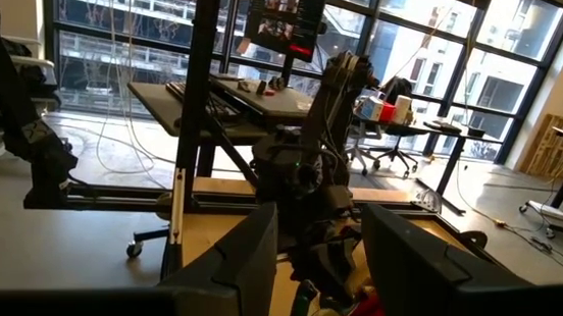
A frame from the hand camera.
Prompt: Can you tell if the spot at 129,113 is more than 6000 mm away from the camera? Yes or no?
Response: No

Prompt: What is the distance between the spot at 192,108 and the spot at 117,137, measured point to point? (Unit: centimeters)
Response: The segment joining the spot at 192,108 and the spot at 117,137 has a length of 272 cm.

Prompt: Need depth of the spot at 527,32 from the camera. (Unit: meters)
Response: The spot at 527,32 sits 4.38 m from the camera.

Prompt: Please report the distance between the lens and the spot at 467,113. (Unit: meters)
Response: In camera coordinates, the spot at 467,113 has a depth of 4.63 m.

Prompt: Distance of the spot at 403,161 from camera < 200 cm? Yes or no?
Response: No

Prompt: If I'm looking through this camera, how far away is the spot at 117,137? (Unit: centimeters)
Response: The range from the camera to the spot at 117,137 is 304 cm.

